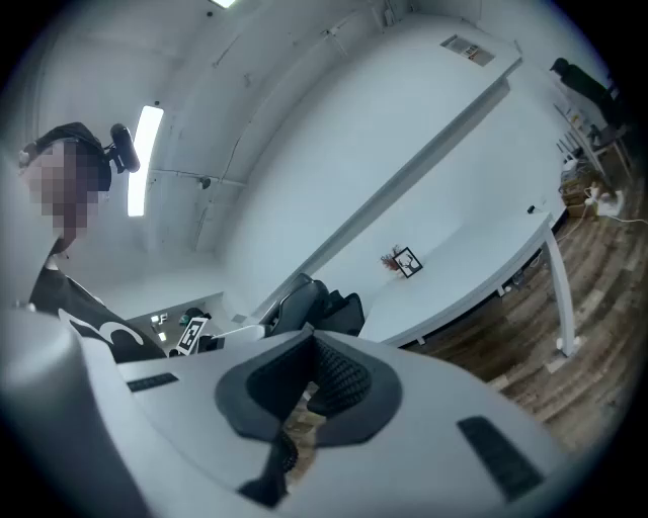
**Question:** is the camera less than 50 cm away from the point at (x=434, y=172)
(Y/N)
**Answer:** N

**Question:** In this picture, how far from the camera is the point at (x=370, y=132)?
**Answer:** Its depth is about 110.5 cm.

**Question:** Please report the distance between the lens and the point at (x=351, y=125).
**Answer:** Looks like 116.4 cm.

